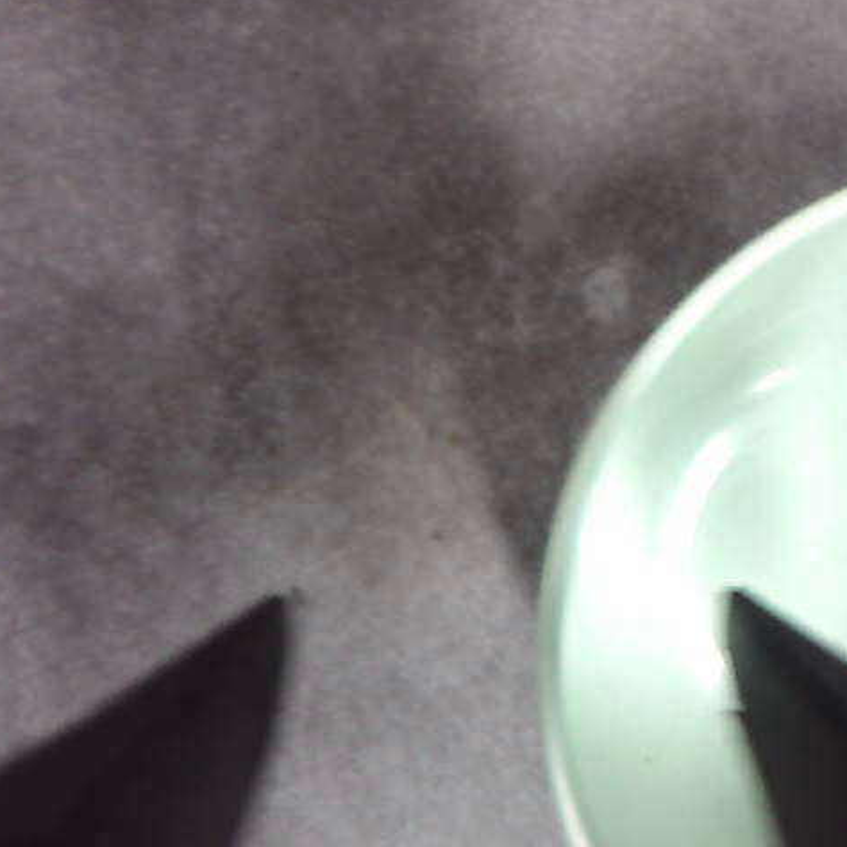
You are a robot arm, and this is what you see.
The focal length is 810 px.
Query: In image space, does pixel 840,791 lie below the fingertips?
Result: Yes.
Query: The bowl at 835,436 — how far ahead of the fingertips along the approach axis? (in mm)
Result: Along the tool axis, the bowl at 835,436 sits beyond the tool tip by 40 mm.
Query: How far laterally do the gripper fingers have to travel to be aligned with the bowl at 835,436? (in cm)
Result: Compared with the fingertips, the bowl at 835,436 sits off to the side by 6.2 cm to the right.
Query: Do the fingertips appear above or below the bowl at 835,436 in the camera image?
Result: The fingertips appear below the bowl at 835,436 in the camera image.
